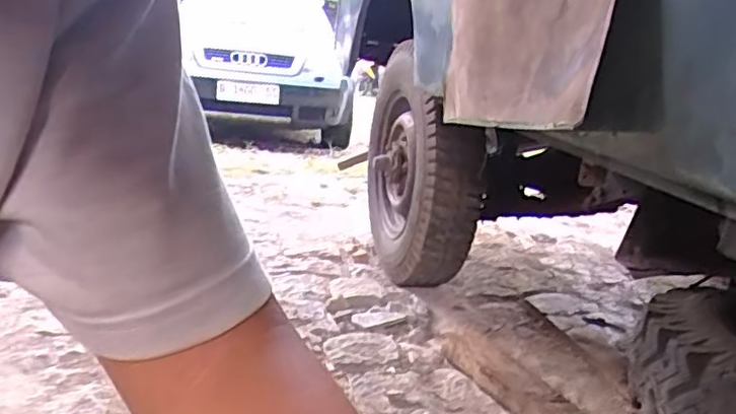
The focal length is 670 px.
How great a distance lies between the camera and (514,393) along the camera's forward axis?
1.317m

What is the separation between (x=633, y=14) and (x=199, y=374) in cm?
59.8

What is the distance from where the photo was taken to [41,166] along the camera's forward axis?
0.710 feet

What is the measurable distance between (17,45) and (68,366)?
1.248 metres

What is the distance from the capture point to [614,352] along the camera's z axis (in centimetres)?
157.9

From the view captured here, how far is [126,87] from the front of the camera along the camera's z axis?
224mm

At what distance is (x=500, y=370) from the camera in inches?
53.94

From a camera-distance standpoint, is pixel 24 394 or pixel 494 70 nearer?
pixel 494 70

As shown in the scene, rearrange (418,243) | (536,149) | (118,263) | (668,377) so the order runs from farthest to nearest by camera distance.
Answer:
(536,149), (418,243), (668,377), (118,263)

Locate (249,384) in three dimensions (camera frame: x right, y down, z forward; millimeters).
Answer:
(-41, 61, 231)

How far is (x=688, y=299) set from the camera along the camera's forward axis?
4.520 feet

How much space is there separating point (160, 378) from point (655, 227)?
0.743 meters

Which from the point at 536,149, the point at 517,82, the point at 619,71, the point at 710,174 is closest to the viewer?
the point at 710,174

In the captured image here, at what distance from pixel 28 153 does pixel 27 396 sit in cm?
114.5

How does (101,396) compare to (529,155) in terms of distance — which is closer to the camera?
(101,396)

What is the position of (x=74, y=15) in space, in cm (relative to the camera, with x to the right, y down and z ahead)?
(-9.4, -6.1, 21.3)

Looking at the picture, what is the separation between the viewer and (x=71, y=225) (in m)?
0.219

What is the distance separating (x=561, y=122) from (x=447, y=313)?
1068 millimetres

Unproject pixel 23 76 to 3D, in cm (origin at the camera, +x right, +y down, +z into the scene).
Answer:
(-10.8, -4.1, 20.9)

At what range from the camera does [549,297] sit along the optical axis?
192.7 centimetres

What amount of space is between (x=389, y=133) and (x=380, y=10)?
1.757ft

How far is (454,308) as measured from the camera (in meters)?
1.807

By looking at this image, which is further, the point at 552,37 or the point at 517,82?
the point at 517,82
